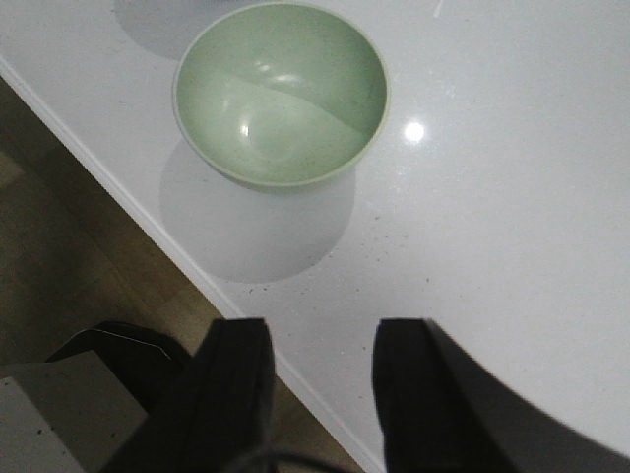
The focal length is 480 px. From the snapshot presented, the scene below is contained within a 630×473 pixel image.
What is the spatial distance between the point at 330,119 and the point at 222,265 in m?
0.126

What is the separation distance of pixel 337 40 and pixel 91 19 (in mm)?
207

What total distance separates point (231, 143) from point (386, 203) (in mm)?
116

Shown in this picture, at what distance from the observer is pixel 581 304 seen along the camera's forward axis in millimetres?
321

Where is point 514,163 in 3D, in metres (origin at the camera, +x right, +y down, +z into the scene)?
(0.148, -0.045, 0.356)

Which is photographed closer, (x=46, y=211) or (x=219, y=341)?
(x=219, y=341)

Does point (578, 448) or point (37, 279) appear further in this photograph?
point (37, 279)

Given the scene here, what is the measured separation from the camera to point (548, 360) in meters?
0.308

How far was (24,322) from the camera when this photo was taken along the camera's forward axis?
97.6cm

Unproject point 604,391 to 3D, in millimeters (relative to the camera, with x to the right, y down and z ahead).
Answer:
(181, 103, 302)

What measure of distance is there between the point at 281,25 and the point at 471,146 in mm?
161

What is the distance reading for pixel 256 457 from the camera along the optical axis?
72mm

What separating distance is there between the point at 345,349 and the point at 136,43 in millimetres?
282

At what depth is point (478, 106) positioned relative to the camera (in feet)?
1.220

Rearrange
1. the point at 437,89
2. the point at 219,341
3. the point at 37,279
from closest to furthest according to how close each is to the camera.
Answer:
the point at 219,341, the point at 437,89, the point at 37,279

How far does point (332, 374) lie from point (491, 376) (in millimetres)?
228

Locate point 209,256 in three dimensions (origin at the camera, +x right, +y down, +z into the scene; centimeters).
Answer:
(-6.9, 2.1, 32.6)

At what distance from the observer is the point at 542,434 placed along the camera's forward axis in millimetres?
71

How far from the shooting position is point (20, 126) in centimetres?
112.4

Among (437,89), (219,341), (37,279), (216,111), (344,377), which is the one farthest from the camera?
(37,279)

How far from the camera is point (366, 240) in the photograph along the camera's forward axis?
0.332 metres

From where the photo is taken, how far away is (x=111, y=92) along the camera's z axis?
0.368 metres

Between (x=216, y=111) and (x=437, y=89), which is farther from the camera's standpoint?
(x=437, y=89)
